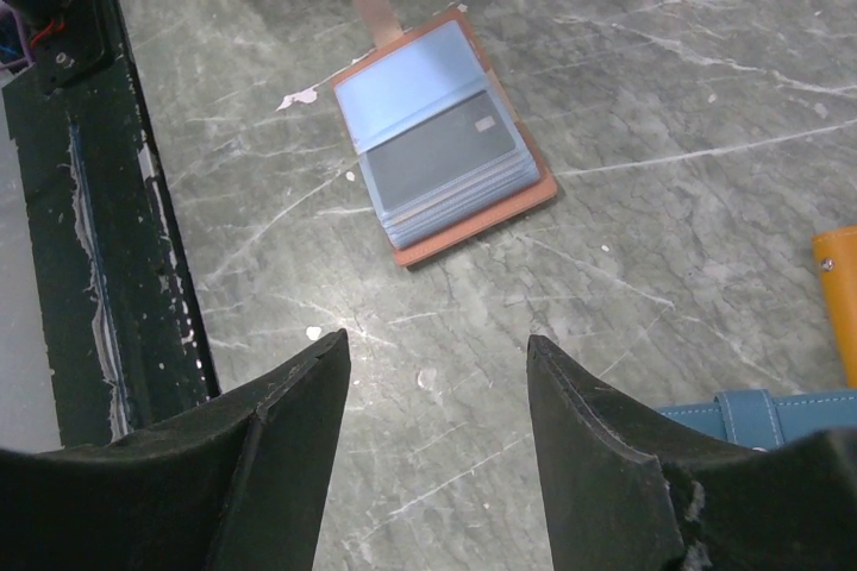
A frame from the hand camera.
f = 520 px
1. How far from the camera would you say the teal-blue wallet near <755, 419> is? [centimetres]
22 centimeters
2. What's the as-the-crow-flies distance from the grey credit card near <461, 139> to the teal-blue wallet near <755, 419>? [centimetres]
21 centimeters
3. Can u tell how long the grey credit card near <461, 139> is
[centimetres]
9 centimeters
